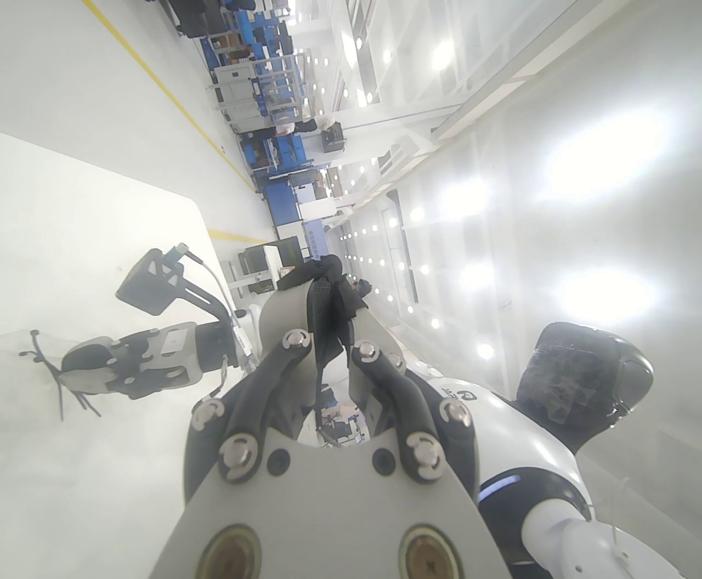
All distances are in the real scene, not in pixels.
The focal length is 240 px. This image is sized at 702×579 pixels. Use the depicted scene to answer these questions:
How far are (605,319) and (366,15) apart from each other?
19.670 ft

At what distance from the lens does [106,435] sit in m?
0.33

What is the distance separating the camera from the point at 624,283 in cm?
270.4

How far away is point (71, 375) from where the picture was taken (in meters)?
0.23

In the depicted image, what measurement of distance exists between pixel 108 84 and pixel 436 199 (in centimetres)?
491.3

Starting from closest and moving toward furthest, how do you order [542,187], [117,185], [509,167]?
[117,185]
[542,187]
[509,167]

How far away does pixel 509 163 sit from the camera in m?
3.56

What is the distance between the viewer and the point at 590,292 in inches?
118.06

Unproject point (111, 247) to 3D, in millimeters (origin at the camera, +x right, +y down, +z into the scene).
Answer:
(-391, -69, 423)

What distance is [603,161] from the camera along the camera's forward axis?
8.796 feet

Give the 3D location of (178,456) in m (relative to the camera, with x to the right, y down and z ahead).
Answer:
(-0.285, 0.302, 0.437)

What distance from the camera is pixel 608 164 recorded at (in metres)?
2.65

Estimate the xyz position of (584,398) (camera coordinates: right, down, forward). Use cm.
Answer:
(47.5, 21.4, 47.1)

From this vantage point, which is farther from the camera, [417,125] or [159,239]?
[417,125]

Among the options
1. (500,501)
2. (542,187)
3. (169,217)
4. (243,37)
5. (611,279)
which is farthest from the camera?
(243,37)

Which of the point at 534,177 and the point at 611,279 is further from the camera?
the point at 534,177

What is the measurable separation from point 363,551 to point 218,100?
594.6cm

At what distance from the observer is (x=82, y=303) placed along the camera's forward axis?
13.49 inches

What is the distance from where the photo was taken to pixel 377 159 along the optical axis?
6.07 metres

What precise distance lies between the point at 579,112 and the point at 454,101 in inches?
74.69

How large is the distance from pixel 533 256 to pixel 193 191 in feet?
14.59

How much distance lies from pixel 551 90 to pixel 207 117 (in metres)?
4.59

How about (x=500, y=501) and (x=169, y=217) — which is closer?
(x=500, y=501)
